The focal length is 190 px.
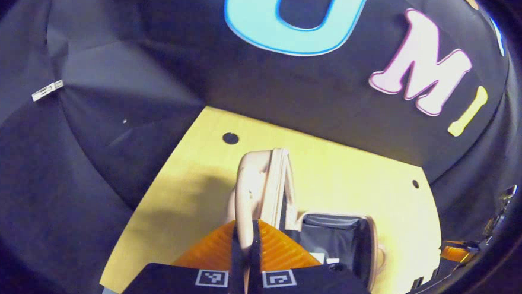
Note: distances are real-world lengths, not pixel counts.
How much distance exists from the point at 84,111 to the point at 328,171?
0.835 metres

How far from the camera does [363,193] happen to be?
0.552 meters

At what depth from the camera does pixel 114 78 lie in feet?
1.452

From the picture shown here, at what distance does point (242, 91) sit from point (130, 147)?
41.8 centimetres

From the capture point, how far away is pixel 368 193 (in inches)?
21.71

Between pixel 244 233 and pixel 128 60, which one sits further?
pixel 128 60

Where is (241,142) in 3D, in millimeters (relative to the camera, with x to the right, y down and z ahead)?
(-59, -18, 581)

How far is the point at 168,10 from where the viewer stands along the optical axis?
0.291 metres

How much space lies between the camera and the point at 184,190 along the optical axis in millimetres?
427

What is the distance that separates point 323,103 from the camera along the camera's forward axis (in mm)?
464

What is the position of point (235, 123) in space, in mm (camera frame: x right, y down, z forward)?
(-86, -88, 629)

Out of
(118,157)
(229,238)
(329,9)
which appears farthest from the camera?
(118,157)

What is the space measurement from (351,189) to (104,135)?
863 mm

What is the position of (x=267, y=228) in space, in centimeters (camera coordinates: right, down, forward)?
(0.5, 6.3, 11.9)

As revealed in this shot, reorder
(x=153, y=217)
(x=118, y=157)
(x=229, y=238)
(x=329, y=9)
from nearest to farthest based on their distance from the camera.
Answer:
(x=229, y=238) → (x=329, y=9) → (x=153, y=217) → (x=118, y=157)

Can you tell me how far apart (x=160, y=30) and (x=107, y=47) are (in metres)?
0.215

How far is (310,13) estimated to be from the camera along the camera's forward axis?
8.62 inches

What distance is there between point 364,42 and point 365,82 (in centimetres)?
11.6

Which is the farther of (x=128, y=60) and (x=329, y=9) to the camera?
(x=128, y=60)

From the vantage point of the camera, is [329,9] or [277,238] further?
[329,9]

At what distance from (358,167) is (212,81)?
1.900 feet

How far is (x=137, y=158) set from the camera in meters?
0.503

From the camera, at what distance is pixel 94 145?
469 millimetres
